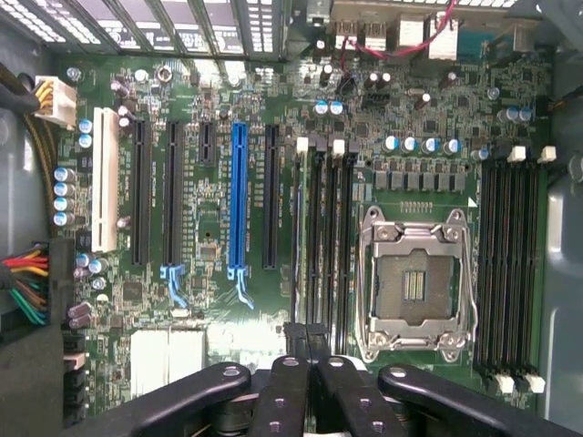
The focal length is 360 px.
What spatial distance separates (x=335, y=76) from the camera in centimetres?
23.1

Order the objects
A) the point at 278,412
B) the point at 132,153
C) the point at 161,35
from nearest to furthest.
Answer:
the point at 278,412 < the point at 161,35 < the point at 132,153

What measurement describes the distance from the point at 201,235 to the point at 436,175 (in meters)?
0.157

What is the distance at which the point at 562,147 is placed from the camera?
231 mm

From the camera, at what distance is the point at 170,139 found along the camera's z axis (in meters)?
0.220

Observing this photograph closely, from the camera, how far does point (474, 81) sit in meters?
0.236

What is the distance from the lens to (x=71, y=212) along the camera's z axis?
22.4 cm

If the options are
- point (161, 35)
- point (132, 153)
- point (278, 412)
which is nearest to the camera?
point (278, 412)

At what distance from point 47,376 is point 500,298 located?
277 mm

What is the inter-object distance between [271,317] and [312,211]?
2.91 inches

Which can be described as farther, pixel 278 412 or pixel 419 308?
pixel 419 308

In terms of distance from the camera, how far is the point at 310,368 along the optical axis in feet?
0.372

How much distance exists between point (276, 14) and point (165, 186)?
0.119 metres

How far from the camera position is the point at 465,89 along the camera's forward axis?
236 millimetres

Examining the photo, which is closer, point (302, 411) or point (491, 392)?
point (302, 411)

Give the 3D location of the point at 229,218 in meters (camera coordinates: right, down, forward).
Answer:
(-0.040, -0.003, 0.231)

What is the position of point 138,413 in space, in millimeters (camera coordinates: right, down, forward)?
(-34, 43, 80)

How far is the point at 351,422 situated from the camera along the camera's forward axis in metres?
0.076

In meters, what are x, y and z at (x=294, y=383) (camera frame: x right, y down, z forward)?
(0.001, 0.043, 0.095)

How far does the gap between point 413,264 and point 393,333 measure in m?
0.047

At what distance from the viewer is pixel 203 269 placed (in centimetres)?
23.1

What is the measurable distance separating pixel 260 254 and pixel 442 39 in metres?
0.168
